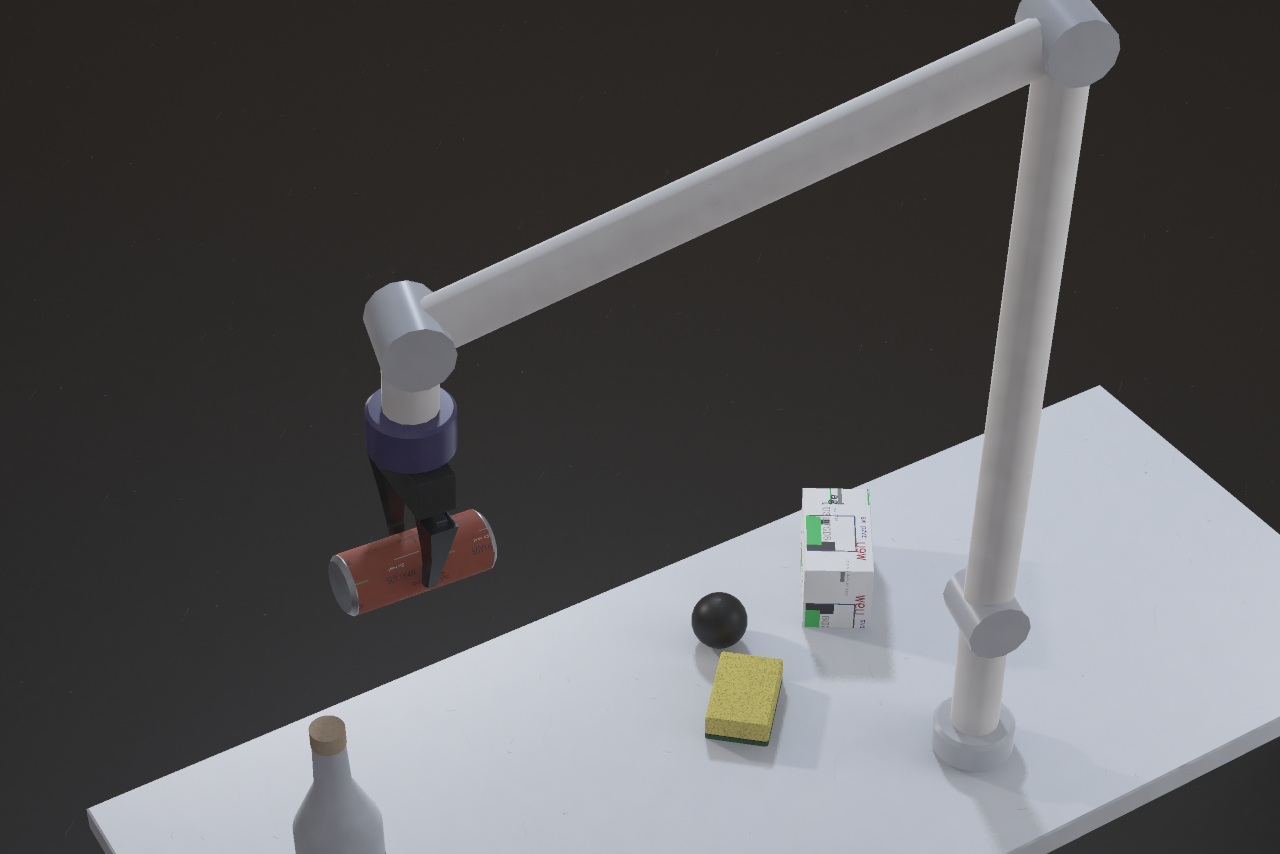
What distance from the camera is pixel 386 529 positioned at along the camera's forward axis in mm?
3907

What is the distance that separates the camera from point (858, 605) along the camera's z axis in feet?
8.715

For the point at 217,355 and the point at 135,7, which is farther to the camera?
the point at 135,7

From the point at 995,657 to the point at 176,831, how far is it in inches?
30.74

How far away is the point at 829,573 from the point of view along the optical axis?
2630 millimetres

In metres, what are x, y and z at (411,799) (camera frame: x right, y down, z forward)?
(-0.217, 0.353, 2.498)

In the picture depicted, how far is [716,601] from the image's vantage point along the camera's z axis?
2.626m

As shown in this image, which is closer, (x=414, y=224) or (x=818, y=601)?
(x=818, y=601)

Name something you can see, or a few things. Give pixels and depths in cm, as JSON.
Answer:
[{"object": "box", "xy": [836, 558], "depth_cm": 264.3}, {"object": "can", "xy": [402, 565], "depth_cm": 216.4}]

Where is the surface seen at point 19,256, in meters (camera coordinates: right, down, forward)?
(-1.046, -0.287, 4.444)

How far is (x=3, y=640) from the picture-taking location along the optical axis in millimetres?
3727

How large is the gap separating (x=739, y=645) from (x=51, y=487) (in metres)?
1.658

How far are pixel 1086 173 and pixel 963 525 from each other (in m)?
1.961

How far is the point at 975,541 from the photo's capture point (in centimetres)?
237.2

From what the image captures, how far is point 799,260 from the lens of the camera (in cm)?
442.9

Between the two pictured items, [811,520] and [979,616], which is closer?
[979,616]

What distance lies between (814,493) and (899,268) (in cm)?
174.2

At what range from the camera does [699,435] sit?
4.073m
